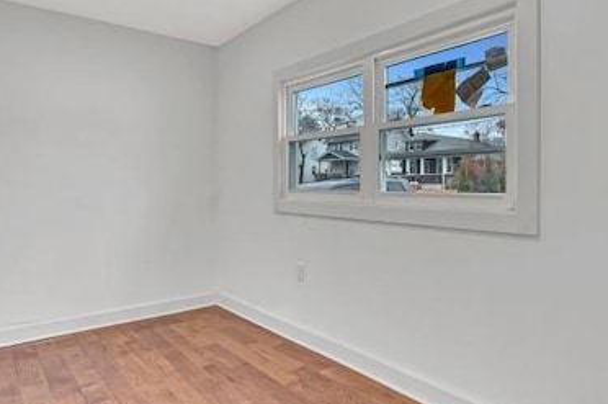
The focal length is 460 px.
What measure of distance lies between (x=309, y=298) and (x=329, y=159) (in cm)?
91

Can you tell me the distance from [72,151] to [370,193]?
7.28ft

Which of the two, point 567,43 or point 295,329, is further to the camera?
point 295,329

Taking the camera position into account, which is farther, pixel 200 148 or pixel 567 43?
pixel 200 148

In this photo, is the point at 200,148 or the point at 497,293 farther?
the point at 200,148

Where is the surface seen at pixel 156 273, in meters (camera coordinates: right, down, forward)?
(-1.16, 0.57, 3.81)

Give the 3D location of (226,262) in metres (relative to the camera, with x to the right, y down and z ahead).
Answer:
(-0.63, 0.50, 3.96)

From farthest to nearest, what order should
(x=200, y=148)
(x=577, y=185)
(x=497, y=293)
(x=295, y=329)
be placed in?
(x=200, y=148)
(x=295, y=329)
(x=497, y=293)
(x=577, y=185)

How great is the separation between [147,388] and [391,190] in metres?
1.63

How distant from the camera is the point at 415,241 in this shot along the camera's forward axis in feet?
7.24

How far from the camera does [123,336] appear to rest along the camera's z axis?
332 cm

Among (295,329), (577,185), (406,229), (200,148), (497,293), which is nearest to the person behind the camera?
(577,185)

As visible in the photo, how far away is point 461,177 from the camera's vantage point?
81.4 inches

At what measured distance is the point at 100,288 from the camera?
358cm

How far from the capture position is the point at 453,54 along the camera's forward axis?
2.09 m

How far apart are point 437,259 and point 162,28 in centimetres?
280

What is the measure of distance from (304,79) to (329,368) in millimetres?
1821

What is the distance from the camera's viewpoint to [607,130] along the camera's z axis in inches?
57.6

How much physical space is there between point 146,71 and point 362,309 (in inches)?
99.5

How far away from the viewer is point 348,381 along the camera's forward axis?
244 centimetres

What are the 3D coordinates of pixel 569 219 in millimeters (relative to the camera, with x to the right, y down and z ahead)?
(977, 65, 1580)

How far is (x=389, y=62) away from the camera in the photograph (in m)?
2.42

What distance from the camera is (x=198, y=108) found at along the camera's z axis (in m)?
3.95
